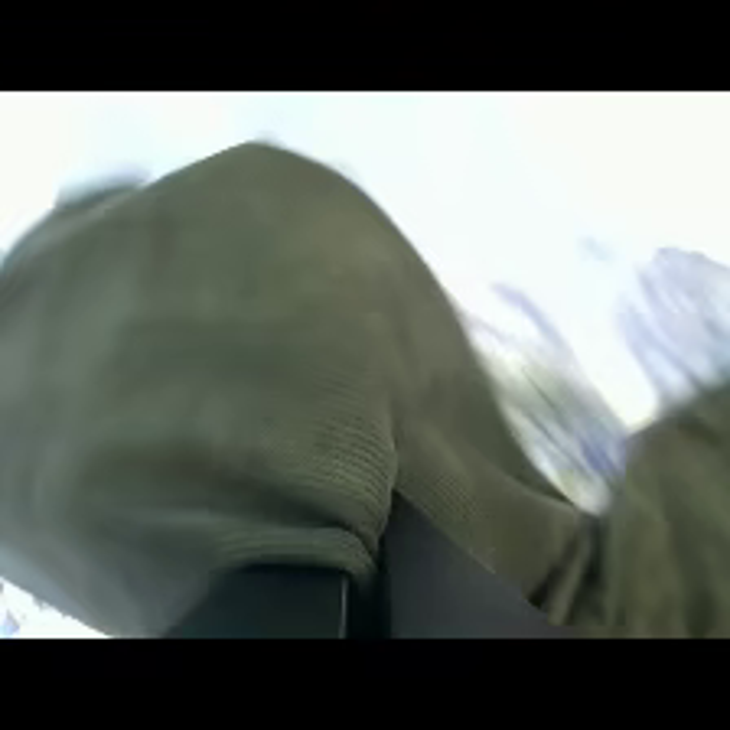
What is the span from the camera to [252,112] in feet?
1.733

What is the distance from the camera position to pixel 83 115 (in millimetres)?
502

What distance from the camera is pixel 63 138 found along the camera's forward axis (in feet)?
1.613

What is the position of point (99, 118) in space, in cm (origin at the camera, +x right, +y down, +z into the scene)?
(-15.5, -16.7, 50.4)

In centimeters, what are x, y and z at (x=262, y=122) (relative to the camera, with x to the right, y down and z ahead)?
(-5.1, -17.0, 51.8)

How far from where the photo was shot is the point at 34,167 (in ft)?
1.570

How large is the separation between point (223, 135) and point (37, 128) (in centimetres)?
11.5

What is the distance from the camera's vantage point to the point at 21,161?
1.569 ft

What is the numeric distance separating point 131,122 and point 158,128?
17mm

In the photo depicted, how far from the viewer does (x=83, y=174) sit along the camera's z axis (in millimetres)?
480

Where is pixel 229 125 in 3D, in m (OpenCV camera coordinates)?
(-0.072, -0.166, 0.514)

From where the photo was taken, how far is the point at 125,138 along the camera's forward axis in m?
0.501

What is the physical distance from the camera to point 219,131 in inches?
20.11

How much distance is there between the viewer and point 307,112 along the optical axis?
1.761ft
